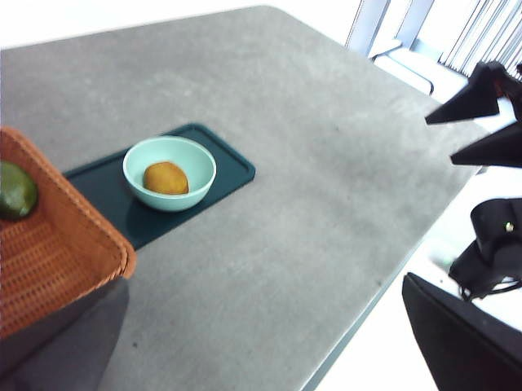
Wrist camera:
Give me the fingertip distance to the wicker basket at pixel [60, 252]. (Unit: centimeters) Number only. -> 39.4
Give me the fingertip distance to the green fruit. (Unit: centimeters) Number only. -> 41.5
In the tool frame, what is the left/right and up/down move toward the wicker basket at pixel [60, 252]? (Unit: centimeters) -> left: 24.1, then down: 14.3
